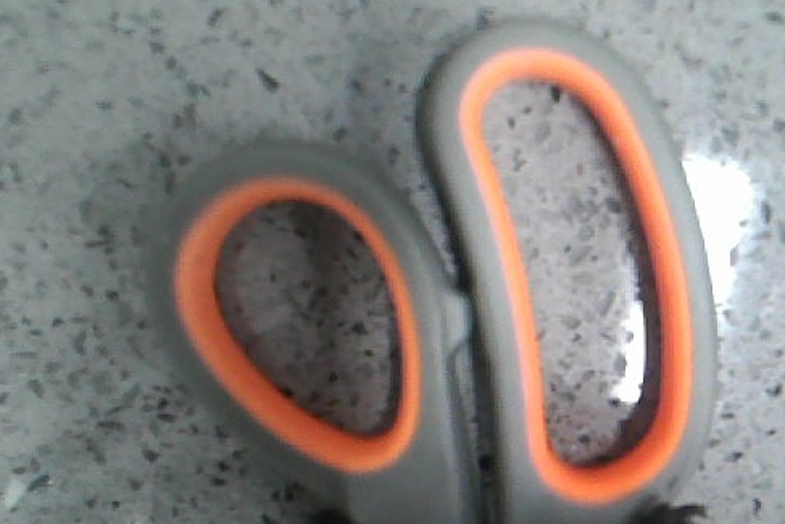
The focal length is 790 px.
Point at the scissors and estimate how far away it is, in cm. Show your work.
Location: (403, 482)
Opposite edges: (328, 503), (700, 240)
Size in the image = sqrt((700 - 328)**2 + (503 - 240)**2) = 456 px
Actual size ~ 6.4 cm
Depth = focal length * actual size / size in the image = 790 * 6.4 / 456 = 11.1 cm
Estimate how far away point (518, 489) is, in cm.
10.8
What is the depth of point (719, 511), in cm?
12.7
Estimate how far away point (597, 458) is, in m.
0.12
